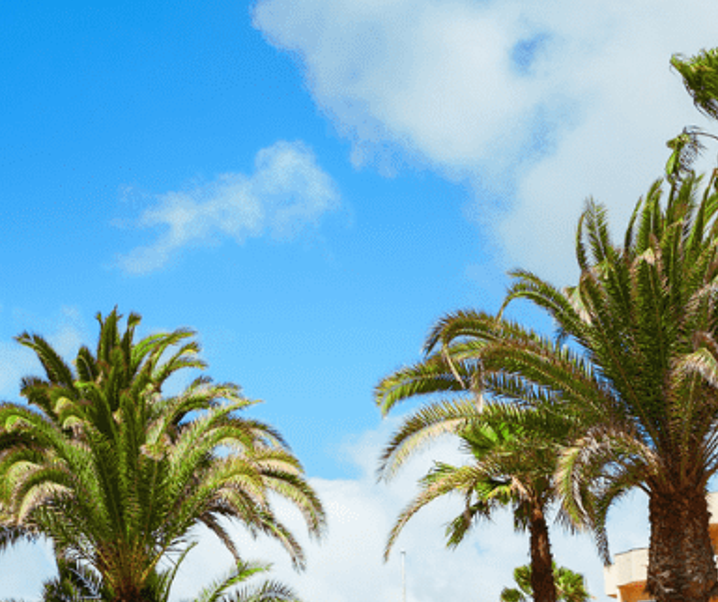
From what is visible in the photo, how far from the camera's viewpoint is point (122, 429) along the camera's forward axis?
2438 cm

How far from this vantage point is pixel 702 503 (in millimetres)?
22157

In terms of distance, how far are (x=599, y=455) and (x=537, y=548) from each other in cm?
1050

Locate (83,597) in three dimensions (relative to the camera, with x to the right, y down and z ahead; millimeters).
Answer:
(-4733, 5081, 28333)

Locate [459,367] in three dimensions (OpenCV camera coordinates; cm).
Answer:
(161, 107, 2681)

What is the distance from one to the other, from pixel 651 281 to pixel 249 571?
9.87 meters

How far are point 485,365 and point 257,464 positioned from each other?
4.44 meters

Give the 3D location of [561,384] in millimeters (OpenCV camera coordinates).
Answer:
(2688, 1106, 22059)

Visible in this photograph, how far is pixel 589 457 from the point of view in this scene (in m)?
21.5

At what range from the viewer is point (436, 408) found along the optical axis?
1043 inches

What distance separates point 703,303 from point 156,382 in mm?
9485

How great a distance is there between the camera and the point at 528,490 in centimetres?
3113

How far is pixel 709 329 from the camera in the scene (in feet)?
73.7

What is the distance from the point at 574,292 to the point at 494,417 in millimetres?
2167

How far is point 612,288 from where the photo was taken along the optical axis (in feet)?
73.3

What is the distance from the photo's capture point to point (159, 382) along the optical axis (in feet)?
89.6

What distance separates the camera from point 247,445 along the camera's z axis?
2574 centimetres

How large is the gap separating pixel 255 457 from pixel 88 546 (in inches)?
122
